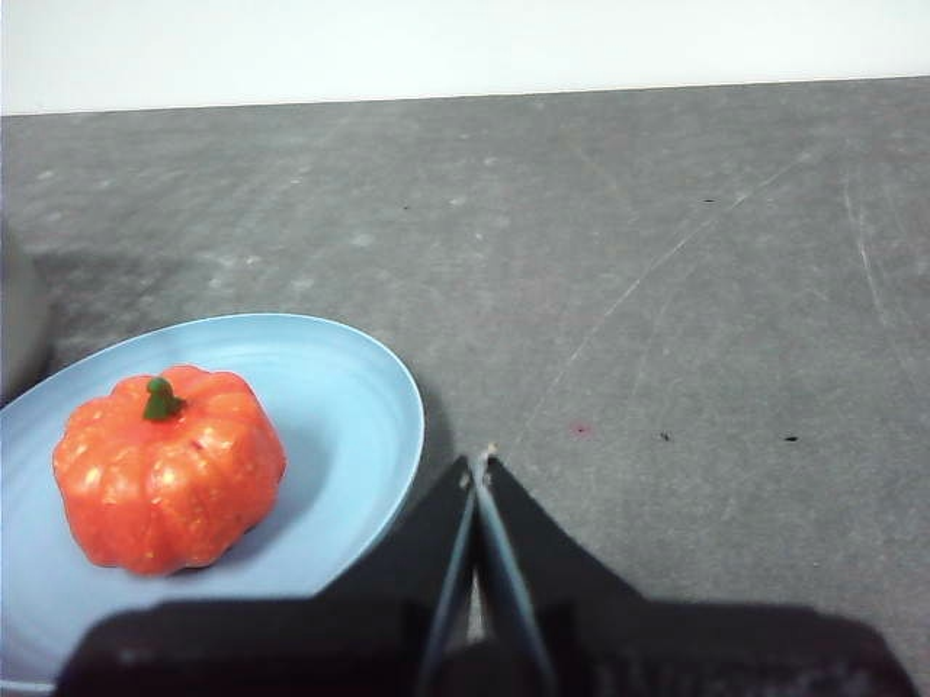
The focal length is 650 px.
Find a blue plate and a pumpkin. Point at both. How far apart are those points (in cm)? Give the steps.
Blue plate: at (356, 421), depth ≈ 30.8 cm
Pumpkin: at (169, 468), depth ≈ 22.3 cm
Offset across the image ≈ 4.8 cm
Depth offset = 30.8 − 22.3 = 8.5 cm
Total distance = √(offset across the image² + depth offset²) = √(4.8² + 8.5²) = 9.8 cm
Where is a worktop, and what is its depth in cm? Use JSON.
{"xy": [698, 291], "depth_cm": 38.1}
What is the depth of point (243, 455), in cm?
23.6
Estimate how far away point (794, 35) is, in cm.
66.4
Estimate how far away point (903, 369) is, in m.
0.315
